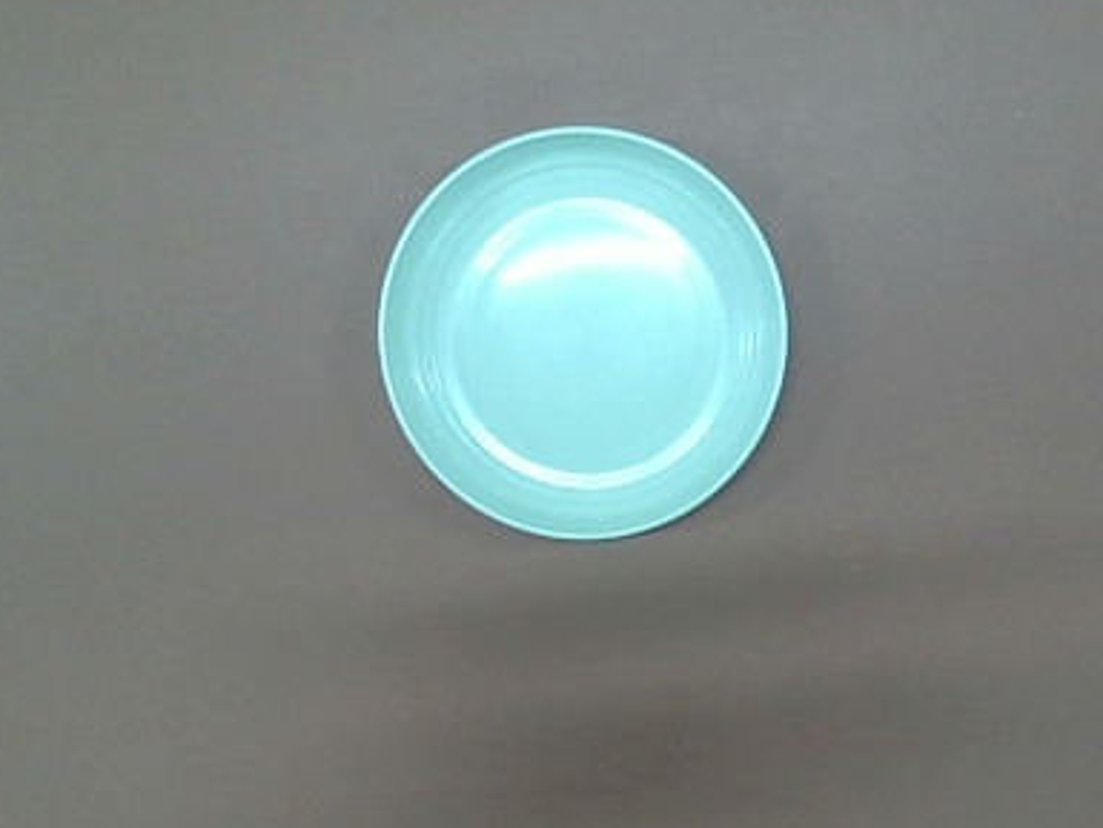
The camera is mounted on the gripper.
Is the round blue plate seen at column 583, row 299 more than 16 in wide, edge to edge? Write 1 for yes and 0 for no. 0
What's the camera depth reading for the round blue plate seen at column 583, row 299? Estimated at 21.7 in.
